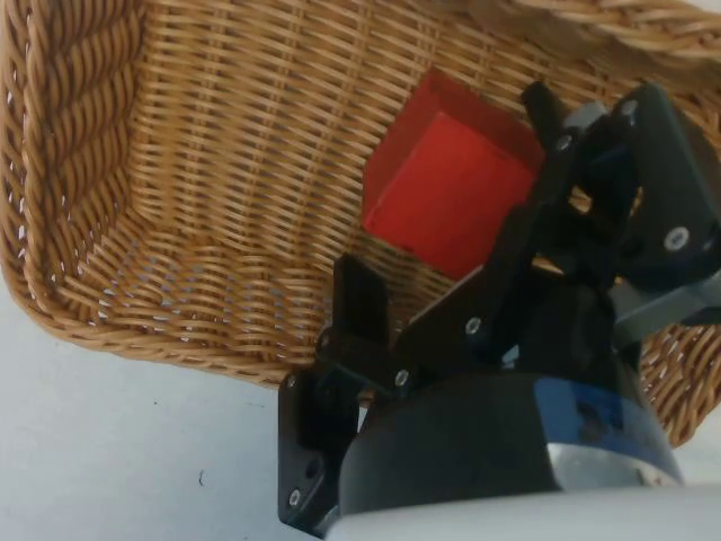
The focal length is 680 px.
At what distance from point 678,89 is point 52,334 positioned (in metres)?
0.262

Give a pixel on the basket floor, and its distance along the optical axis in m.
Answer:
[227, 169], 0.289 m

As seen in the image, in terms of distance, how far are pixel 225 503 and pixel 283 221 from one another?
0.232 metres

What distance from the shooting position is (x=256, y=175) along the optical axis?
0.291 metres

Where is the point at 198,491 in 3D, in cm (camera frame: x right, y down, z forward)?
(-10.5, 13.5, 44.4)

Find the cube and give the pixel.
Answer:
(451,192)

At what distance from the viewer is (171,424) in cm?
40.5

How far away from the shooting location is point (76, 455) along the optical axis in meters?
0.423

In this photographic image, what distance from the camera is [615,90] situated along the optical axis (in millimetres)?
272

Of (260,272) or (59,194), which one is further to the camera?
(260,272)

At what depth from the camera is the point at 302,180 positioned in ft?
0.962

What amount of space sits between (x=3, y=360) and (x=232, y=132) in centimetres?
19.8

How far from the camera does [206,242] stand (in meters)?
0.311

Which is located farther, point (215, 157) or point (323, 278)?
point (323, 278)

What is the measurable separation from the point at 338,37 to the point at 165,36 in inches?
2.54

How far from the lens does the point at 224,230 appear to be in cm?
30.8

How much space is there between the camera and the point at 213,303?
0.299 metres

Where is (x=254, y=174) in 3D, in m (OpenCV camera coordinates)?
(-0.046, -0.046, 0.291)

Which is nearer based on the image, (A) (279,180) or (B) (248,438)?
(A) (279,180)
